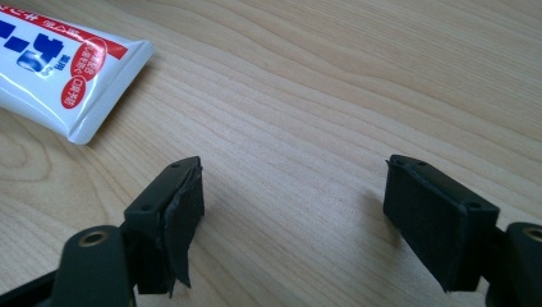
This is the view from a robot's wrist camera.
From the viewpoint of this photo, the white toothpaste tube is 0.117 meters away.
